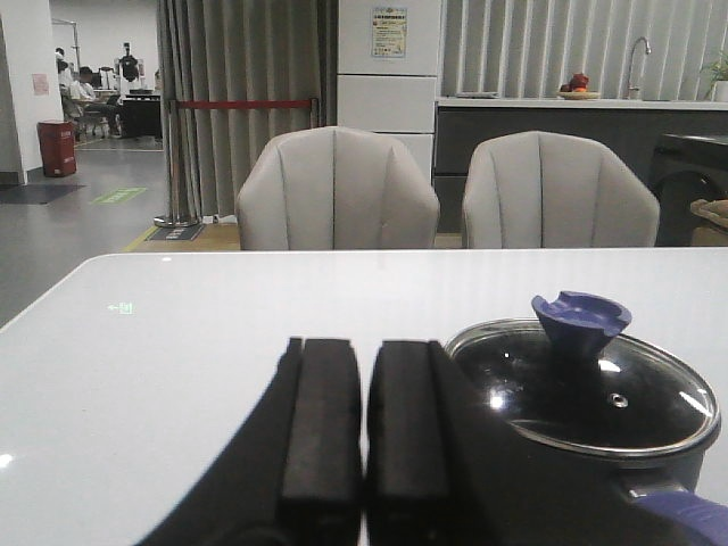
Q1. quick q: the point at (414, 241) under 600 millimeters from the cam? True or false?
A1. false

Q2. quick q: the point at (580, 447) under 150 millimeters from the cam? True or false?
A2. false

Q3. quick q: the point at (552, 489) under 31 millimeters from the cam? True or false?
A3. false

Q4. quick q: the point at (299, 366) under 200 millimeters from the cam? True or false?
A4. true

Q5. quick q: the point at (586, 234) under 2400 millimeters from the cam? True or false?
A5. true

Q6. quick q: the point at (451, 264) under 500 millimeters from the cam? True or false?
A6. false

